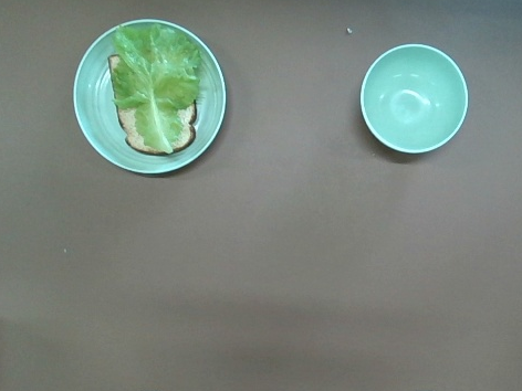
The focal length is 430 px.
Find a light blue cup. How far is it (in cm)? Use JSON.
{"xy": [415, 88], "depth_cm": 56.5}
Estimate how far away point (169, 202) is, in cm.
58.8
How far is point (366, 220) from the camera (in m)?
0.590
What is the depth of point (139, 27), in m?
0.563
